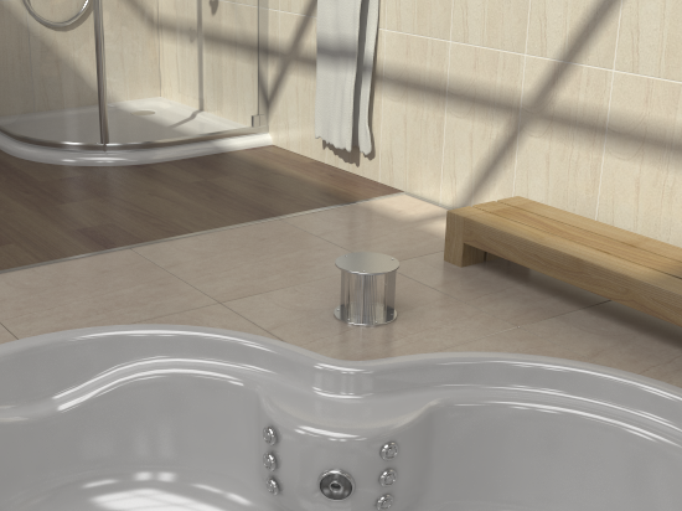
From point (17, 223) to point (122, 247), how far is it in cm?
41

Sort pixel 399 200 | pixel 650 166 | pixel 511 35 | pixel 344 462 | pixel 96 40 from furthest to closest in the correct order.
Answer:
pixel 96 40, pixel 399 200, pixel 511 35, pixel 650 166, pixel 344 462

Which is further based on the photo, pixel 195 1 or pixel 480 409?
pixel 195 1

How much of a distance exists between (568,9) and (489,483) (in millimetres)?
1295

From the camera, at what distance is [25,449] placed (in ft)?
7.72

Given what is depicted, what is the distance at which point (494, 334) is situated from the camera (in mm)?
2538

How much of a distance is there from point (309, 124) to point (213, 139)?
1.21ft

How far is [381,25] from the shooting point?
3.58 m

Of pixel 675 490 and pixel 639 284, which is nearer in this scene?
pixel 675 490

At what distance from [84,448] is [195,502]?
0.92 feet

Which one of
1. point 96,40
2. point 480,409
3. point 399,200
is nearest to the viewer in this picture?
point 480,409

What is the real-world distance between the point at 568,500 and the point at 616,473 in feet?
0.43

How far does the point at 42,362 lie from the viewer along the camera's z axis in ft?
7.82

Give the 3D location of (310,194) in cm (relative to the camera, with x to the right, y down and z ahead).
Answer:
(-10, -20, 359)

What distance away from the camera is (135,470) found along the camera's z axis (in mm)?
2489

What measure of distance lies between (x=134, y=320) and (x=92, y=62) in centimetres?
155

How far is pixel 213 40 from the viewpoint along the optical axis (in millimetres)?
3973

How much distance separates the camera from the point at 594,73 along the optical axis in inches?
116

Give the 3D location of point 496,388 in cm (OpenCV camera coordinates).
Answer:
(33, 28, 237)

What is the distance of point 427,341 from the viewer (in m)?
2.48

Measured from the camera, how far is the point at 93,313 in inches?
102

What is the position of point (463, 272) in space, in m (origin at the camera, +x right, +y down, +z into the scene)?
(0.32, 0.04, 2.92)

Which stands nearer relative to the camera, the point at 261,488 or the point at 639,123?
the point at 261,488
